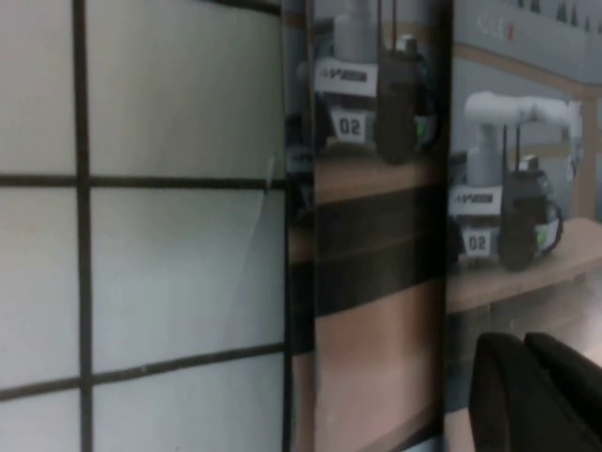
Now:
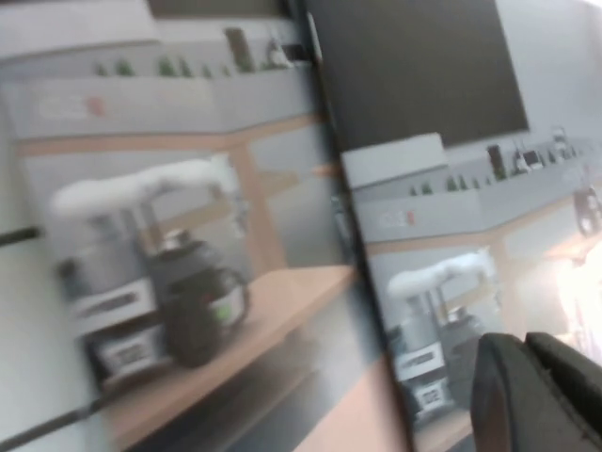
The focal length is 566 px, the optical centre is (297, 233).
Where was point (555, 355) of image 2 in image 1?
on the gripper
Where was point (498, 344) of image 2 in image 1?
on the gripper
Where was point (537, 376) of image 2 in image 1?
on the gripper
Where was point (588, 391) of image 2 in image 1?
on the gripper
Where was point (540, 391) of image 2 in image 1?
on the gripper
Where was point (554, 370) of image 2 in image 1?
on the gripper
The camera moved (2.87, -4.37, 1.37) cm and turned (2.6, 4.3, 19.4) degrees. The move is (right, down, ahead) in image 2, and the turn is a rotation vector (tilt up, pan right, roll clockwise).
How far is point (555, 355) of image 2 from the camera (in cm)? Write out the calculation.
In image 1: it moves with the camera, so can't triangulate
Depth by eye ≈ 9.9 cm
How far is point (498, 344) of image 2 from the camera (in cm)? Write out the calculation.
In image 1: it moves with the camera, so can't triangulate
Depth by eye ≈ 10.4 cm
